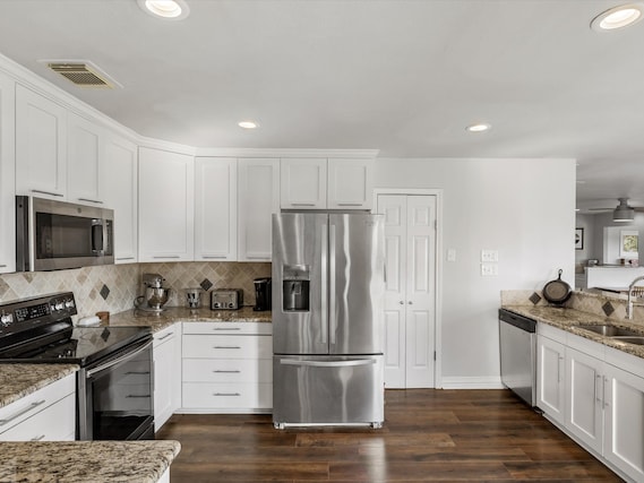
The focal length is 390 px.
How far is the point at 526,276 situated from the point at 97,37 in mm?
4073

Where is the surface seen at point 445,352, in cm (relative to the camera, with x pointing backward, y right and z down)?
(-401, 129, 115)

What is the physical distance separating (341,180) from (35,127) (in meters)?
2.28

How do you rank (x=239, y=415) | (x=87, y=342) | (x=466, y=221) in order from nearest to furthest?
(x=87, y=342) < (x=239, y=415) < (x=466, y=221)

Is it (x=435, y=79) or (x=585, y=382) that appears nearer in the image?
(x=435, y=79)

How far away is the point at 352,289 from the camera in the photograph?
10.5 feet

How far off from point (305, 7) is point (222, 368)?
2.85m

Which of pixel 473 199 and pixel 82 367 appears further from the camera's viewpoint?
pixel 473 199

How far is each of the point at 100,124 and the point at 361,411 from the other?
2907 mm

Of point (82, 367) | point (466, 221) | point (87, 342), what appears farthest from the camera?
point (466, 221)

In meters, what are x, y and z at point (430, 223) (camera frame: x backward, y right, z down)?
(-4.02, 1.14, -0.19)

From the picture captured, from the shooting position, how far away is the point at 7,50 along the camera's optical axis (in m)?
1.85

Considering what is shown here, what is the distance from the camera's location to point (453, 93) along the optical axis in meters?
2.28

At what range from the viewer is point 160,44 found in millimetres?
1766

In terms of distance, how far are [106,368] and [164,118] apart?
1702 mm

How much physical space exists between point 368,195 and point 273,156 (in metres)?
0.96

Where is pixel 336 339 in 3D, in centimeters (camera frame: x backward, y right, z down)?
(-318, 12, 81)

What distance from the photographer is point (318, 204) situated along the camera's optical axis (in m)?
3.63

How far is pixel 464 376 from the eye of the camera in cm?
400

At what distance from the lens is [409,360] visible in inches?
158

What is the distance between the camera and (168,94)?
7.74 feet

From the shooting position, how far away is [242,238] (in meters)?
3.68

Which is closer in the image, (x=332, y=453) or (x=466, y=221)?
(x=332, y=453)
